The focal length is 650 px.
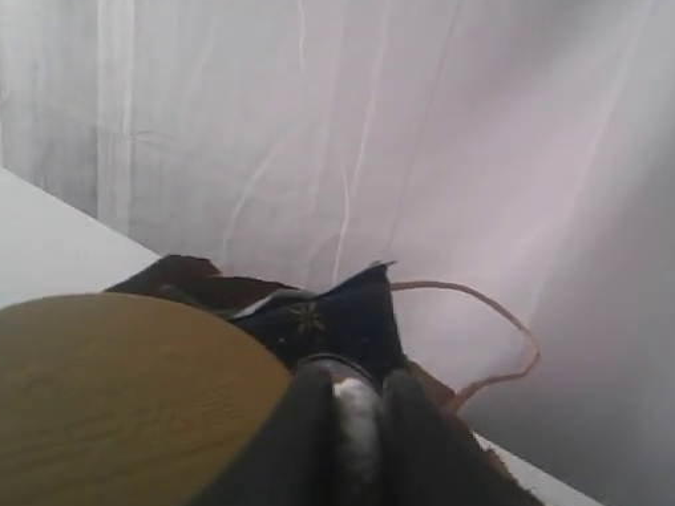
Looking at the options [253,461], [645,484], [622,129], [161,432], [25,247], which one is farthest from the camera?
[25,247]

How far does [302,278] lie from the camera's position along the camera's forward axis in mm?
793

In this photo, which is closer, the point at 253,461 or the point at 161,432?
the point at 253,461

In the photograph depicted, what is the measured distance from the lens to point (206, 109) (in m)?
0.779

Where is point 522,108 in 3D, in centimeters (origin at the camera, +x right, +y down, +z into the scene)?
(15.8, -12.4, 55.4)

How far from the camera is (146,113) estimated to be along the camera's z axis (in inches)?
33.21

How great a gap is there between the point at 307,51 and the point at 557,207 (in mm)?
293

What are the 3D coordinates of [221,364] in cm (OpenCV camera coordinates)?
(-3.0, 2.9, 17.4)

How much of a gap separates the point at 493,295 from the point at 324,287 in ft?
0.720

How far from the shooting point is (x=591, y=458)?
622 millimetres

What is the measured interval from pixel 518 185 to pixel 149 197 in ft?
1.751

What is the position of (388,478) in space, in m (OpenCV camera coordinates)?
(0.008, 0.037, 0.107)

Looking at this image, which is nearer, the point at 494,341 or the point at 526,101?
the point at 526,101

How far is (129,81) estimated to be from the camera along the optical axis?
0.839 metres

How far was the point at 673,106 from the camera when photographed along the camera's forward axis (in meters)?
0.482

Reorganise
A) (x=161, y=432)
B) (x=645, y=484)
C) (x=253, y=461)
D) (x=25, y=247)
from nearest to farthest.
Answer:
(x=253, y=461) → (x=161, y=432) → (x=645, y=484) → (x=25, y=247)

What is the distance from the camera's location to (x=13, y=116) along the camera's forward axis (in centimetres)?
102.5

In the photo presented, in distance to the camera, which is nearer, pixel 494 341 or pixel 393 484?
pixel 393 484

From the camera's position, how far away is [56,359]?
15.8 cm

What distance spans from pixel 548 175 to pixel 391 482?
49.9 cm

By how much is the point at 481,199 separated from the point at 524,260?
0.069 meters

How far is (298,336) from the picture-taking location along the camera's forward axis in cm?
22.1

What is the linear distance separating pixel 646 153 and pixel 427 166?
0.654 feet
